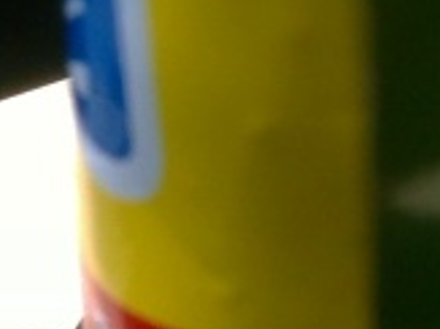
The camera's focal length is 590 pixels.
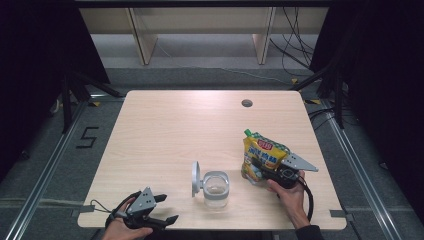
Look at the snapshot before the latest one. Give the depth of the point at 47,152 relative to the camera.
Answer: roughly 41.6 cm
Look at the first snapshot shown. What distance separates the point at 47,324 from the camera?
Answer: roughly 23.5 cm
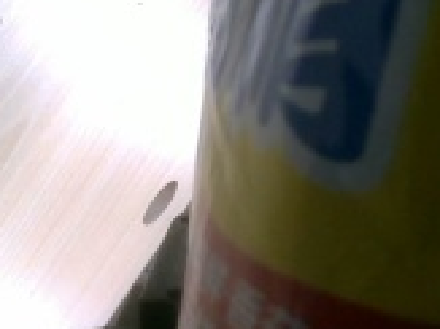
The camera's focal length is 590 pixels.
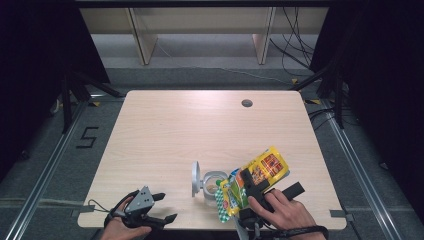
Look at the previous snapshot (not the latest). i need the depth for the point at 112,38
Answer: roughly 33.4 cm
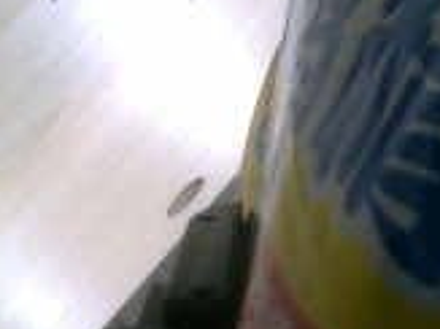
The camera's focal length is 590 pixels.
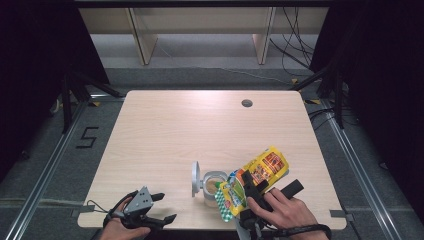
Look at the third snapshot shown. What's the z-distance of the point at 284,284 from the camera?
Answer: roughly 5.7 cm
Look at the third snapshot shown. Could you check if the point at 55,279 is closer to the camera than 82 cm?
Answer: yes
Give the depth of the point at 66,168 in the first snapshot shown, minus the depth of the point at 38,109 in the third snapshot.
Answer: 7.0 cm
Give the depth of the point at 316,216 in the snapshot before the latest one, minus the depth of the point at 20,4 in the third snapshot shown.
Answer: -19.3 cm
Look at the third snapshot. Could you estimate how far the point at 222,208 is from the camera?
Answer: roughly 6.4 cm
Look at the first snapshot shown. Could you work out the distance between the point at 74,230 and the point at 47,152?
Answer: roughly 12.5 cm
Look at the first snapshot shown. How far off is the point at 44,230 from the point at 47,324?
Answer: roughly 8.4 cm
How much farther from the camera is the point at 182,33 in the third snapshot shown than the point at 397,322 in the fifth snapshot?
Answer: 34.3 cm
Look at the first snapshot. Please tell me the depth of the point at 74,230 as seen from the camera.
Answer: roughly 30.6 cm
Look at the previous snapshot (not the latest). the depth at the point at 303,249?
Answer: roughly 6.5 cm
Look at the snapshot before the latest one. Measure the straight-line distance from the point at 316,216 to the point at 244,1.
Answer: roughly 33.4 cm
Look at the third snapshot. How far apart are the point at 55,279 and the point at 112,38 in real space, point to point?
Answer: roughly 20.8 cm
